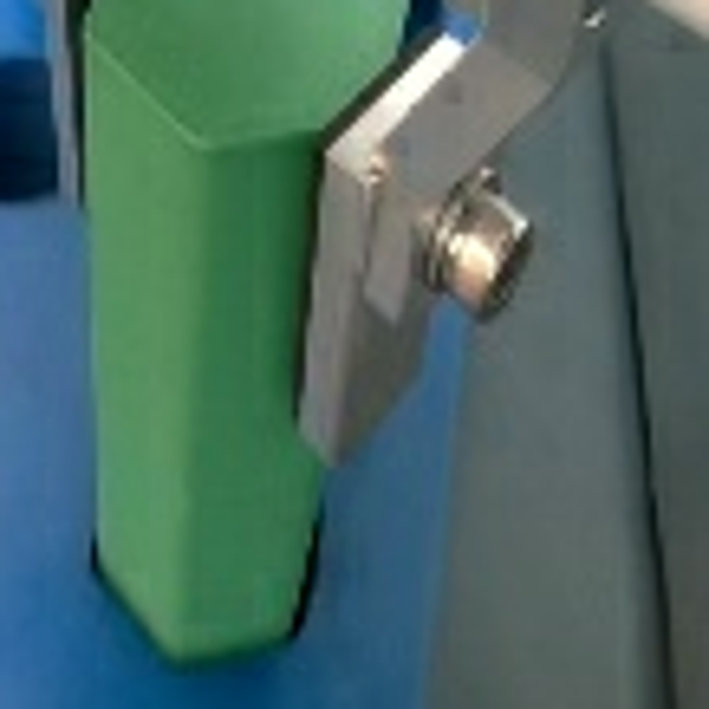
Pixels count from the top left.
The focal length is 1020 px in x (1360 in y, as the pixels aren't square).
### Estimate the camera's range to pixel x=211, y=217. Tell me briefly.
Around 11.9 cm.

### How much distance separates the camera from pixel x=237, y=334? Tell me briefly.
The camera is 13.2 cm from pixel x=237, y=334.

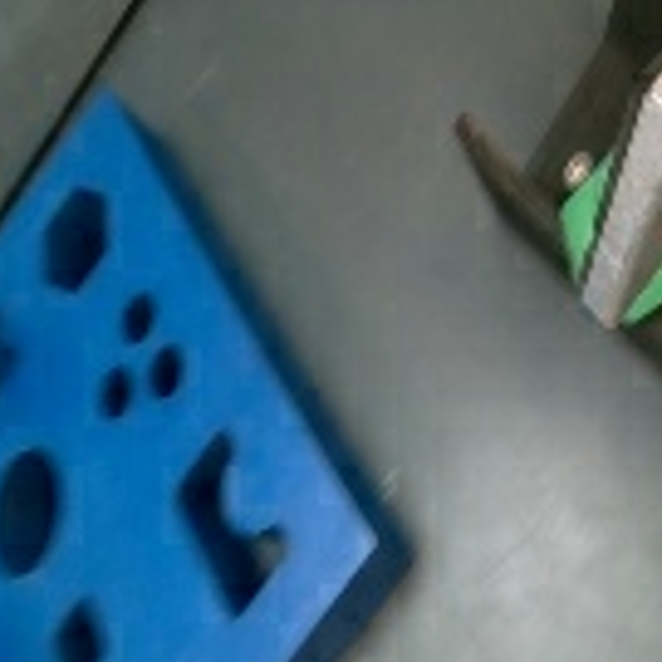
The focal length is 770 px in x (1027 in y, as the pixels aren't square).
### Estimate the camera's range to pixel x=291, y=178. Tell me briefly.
Around 39.5 cm.

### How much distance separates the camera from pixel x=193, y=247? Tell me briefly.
The camera is 34.9 cm from pixel x=193, y=247.

